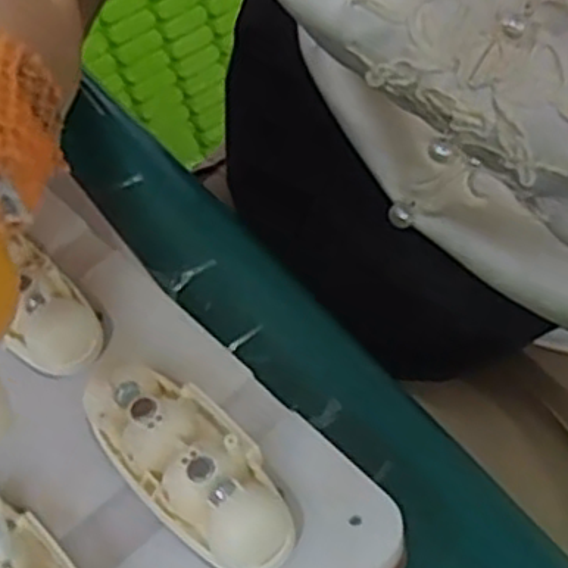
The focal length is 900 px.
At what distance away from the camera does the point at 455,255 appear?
0.330m

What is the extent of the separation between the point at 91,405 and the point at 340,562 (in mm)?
70

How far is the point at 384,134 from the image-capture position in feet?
1.141

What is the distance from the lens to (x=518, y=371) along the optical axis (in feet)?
1.265

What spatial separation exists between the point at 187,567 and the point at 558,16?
182mm

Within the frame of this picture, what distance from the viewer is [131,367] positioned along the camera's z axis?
21.8cm

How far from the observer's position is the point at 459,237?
0.331m

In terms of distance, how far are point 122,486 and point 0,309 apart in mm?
72

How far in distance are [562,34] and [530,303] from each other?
0.317ft

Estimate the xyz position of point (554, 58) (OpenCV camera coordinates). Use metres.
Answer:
(0.078, -0.066, 0.262)

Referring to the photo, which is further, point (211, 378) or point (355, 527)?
point (211, 378)

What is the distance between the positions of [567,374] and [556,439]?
1.11 inches

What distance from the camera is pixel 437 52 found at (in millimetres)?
277

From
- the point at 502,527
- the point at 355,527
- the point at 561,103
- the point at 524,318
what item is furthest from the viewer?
the point at 524,318

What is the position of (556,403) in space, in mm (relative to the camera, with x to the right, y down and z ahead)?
(117, 52, 382)

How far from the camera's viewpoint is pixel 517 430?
0.383m

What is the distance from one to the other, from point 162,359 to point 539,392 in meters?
0.216

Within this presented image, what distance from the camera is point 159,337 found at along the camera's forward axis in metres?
0.224

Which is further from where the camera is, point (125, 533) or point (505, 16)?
point (505, 16)

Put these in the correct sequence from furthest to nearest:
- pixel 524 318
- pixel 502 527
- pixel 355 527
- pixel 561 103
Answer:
pixel 524 318, pixel 561 103, pixel 502 527, pixel 355 527

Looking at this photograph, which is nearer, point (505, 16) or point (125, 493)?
point (125, 493)

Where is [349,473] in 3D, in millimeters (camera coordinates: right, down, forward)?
(15, 43, 203)

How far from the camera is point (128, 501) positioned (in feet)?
0.682
